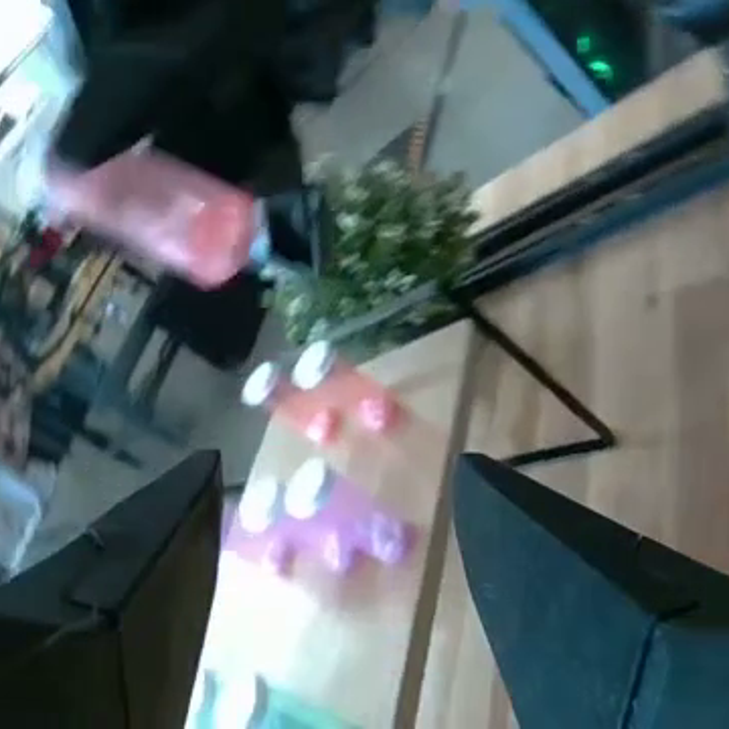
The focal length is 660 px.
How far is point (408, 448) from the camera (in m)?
0.360
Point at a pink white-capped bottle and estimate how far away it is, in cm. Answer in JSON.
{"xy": [270, 393], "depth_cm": 41.4}
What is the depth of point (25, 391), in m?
3.840
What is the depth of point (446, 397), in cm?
35.9
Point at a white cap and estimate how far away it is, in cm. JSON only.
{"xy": [314, 363], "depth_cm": 37.2}
